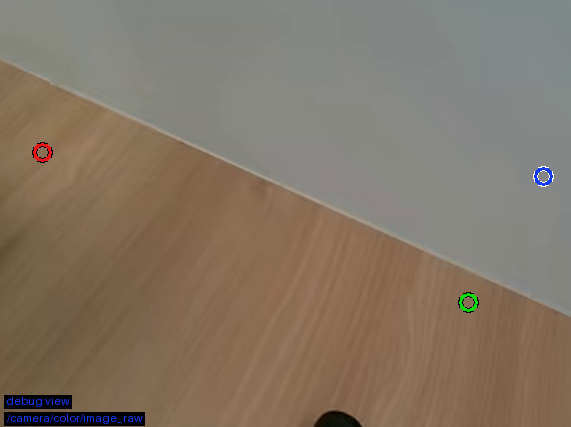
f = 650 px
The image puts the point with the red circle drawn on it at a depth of 45.2 cm.
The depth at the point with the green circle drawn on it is 45.3 cm.
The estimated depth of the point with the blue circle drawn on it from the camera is 41.2 cm.
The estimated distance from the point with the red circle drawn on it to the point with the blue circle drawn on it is 33.3 cm.
